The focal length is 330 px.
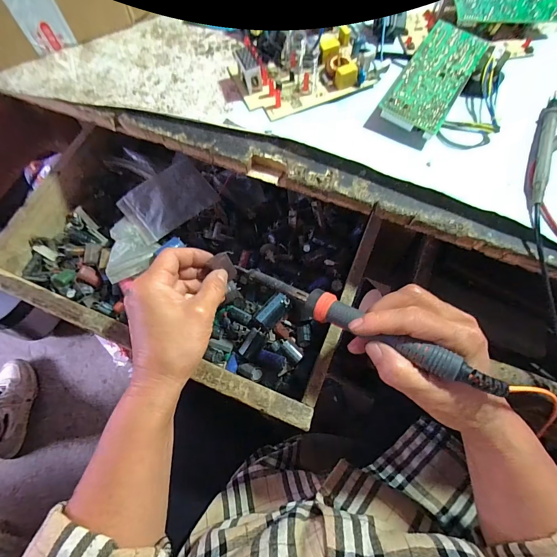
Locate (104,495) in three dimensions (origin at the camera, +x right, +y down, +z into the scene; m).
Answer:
(-0.125, 0.155, 0.236)

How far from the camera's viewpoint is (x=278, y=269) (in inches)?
15.58

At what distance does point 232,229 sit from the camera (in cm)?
41.4

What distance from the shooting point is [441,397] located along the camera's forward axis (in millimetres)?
230

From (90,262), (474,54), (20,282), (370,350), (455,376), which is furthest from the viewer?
(90,262)

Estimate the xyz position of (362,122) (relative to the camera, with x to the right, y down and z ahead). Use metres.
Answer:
(0.077, -0.143, 0.301)

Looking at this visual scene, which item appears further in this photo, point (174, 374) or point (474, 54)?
point (474, 54)

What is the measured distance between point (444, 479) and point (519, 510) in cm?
18.7

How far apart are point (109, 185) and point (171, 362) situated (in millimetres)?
292

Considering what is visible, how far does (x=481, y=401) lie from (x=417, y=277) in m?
0.140

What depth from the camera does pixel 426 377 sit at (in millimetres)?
238

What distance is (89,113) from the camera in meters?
0.323

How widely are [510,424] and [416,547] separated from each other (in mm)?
116

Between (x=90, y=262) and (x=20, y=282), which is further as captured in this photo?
(x=90, y=262)

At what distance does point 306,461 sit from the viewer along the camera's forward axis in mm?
481

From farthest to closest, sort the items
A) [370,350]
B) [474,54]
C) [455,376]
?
[474,54]
[370,350]
[455,376]

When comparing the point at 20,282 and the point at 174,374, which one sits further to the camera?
the point at 20,282

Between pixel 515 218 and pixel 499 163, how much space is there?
60 millimetres

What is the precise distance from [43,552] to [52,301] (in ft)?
0.678

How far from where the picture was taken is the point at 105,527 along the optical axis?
230mm

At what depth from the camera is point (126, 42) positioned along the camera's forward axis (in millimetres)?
354

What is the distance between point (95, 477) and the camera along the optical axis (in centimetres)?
24.2

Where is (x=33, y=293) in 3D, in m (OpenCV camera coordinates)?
(-0.249, 0.015, 0.336)
